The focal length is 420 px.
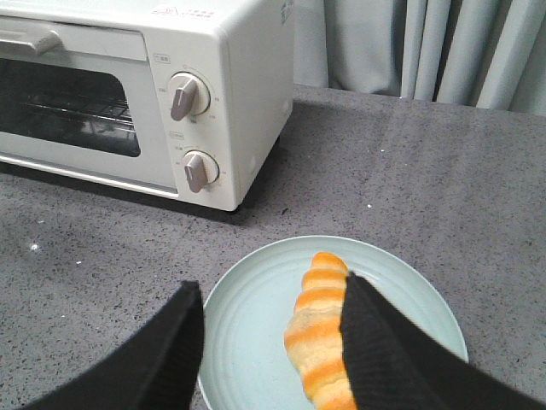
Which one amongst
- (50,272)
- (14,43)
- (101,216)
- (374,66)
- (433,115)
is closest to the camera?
(14,43)

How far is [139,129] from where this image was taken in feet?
1.255

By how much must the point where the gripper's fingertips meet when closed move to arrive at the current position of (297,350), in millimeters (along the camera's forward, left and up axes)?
(184, -14, -79)

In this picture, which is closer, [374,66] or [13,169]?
[13,169]

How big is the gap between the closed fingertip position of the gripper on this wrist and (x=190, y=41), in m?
0.247

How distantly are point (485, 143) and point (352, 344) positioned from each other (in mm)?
518

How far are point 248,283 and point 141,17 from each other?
230mm

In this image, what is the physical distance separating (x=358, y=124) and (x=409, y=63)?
12.5 cm

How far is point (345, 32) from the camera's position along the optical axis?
64.8cm

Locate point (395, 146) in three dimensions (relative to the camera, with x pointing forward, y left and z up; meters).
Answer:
(0.545, -0.155, 0.064)

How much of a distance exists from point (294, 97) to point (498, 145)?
291mm

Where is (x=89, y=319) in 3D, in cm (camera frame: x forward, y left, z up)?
(35.2, 15.7, -10.4)

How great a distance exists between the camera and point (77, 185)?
0.484 metres

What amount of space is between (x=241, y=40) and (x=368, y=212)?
22.3cm

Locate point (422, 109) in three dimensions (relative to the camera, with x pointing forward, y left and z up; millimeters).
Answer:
(612, -213, 125)

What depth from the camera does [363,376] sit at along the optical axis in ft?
0.318

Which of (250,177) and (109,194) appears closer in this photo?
(250,177)

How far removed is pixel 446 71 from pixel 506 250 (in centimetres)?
31.8

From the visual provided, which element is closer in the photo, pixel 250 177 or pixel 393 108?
pixel 250 177

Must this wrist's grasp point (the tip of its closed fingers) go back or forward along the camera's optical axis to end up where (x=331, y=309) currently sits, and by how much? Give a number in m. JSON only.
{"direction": "forward", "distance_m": 0.192}

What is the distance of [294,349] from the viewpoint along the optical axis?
30.4cm

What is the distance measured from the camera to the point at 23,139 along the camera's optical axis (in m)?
0.441

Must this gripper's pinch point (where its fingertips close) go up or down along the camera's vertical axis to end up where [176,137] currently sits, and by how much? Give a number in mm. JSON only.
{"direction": "up", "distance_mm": 84}

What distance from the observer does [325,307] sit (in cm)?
31.4

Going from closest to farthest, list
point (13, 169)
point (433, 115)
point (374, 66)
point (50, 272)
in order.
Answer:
point (50, 272) < point (13, 169) < point (433, 115) < point (374, 66)

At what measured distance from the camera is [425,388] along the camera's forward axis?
0.065 metres

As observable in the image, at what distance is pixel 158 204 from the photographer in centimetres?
46.0
